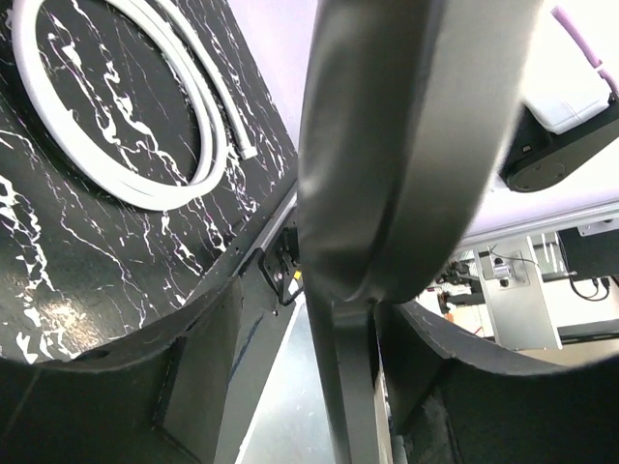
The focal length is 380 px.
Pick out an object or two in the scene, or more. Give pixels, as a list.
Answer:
- handle (353, 388)

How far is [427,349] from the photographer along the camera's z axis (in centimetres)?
8.3

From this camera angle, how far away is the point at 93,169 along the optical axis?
320 mm

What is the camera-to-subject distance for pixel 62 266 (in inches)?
11.45

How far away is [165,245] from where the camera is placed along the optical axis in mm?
395

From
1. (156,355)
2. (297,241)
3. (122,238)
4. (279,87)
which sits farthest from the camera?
(279,87)

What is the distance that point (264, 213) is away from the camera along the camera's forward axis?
1.999 ft

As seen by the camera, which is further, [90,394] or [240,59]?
[240,59]

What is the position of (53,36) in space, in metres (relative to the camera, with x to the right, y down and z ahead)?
(-0.232, -0.180, 0.336)

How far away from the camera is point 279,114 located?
0.766m

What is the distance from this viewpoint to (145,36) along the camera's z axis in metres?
0.451

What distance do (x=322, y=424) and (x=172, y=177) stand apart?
43.6 cm

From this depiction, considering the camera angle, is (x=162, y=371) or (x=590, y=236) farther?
(x=590, y=236)

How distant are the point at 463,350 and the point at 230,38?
70.7cm

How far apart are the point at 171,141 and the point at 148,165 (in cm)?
5.9

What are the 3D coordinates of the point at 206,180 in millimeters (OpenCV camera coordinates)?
(-125, -66, 452)

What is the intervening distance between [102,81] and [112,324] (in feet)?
0.783

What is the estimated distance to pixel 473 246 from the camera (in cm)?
89.8
